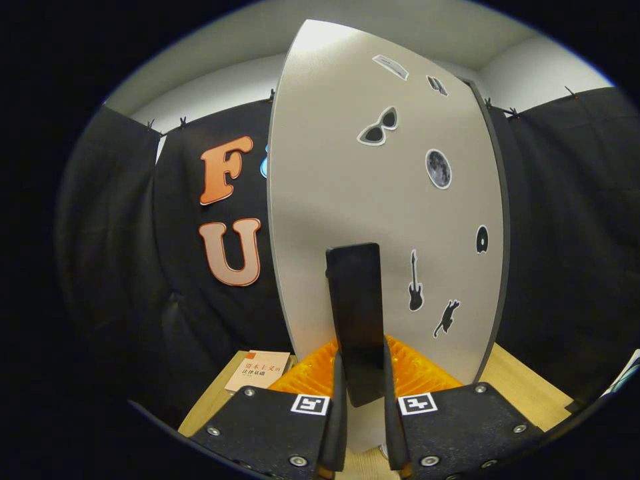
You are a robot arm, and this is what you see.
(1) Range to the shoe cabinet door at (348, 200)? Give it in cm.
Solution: 14.7cm
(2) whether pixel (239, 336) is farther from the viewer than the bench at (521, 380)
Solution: yes
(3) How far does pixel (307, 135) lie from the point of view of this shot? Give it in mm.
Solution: 135mm
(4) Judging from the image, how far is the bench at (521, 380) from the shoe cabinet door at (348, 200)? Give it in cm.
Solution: 69.5cm
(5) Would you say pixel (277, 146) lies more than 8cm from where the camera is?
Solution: yes
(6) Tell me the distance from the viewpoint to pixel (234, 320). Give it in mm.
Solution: 748mm
